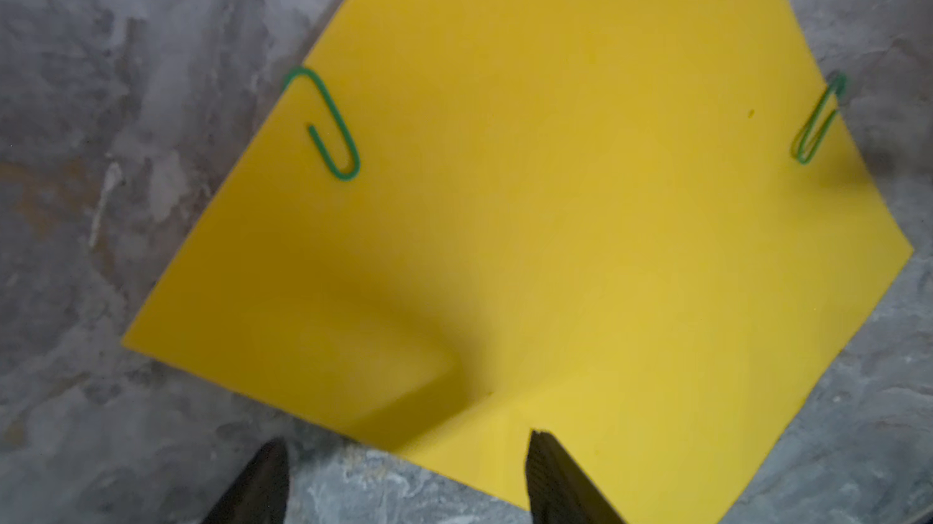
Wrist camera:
**The green paperclip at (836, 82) would end up on which side, left or right, if the picture were turned through 180°?**
Left

**Suppose a robot must pull the green paperclip, not push it, so it ends up further off-centre in the image. Which side of the green paperclip should the gripper hold, right or left?**
Right

